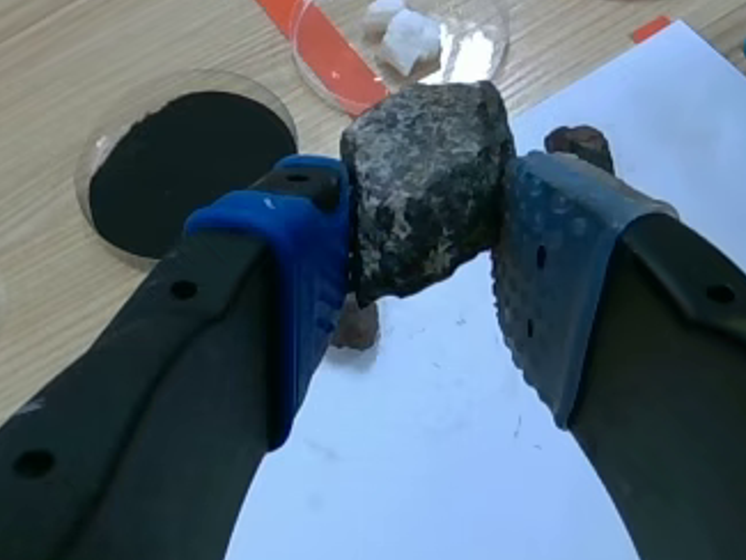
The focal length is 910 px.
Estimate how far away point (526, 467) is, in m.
0.276
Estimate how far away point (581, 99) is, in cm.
34.8
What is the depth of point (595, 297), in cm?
11.8
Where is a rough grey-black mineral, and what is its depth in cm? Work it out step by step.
Pixel: (428, 154)
Edges: (421, 85), (438, 280)
Span in the image = √((438 - 421)² + (280 - 85)²) = 196 px
True span ≈ 3.3 cm
Depth = focal length × true span / span in the image = 910 × 3.3 / 196 = 15.3 cm
